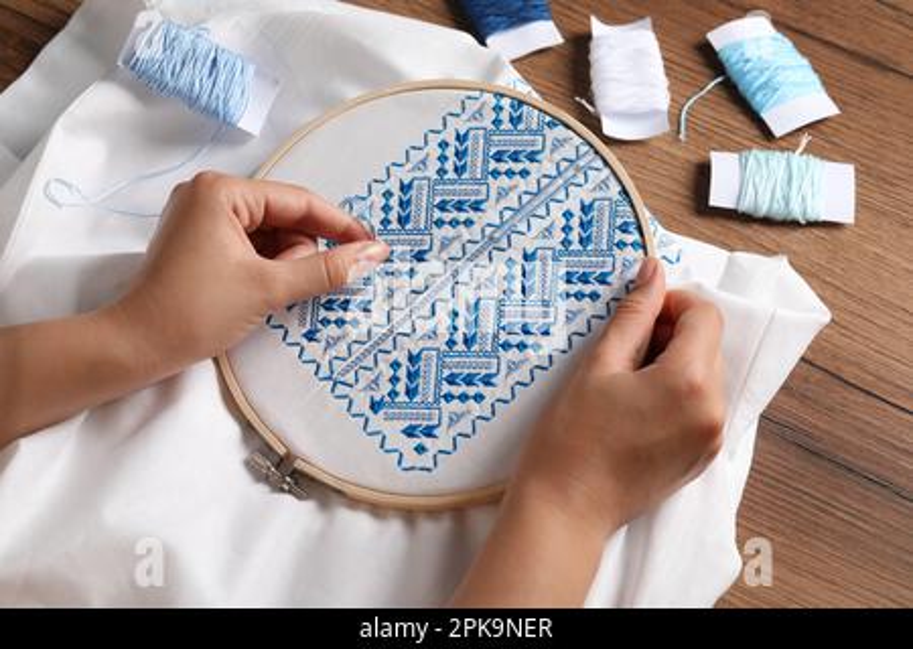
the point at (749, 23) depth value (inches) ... 35
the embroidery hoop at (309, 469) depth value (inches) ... 31
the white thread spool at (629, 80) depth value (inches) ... 35
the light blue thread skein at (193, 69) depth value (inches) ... 33
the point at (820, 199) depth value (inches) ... 34
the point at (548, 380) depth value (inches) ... 31
